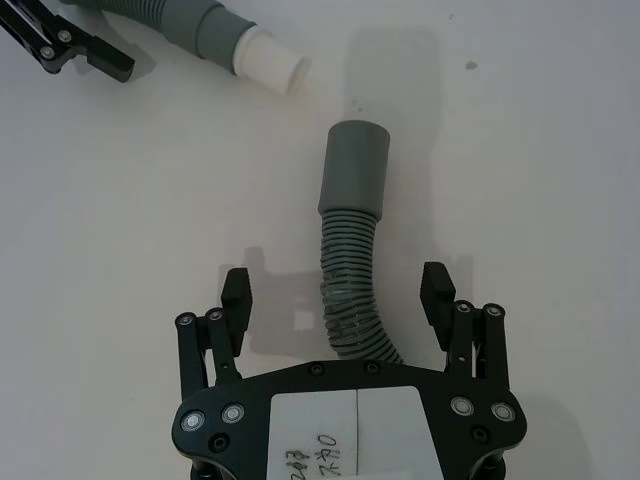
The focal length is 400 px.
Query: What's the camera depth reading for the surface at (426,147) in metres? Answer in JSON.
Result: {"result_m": 0.202}
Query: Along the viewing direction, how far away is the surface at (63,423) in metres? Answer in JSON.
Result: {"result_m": 0.188}
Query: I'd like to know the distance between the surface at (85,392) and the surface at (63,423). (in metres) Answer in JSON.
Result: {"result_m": 0.016}
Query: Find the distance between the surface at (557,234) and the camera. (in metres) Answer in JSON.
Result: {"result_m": 0.191}
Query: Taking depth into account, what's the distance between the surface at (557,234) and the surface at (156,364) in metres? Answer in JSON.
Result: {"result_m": 0.207}
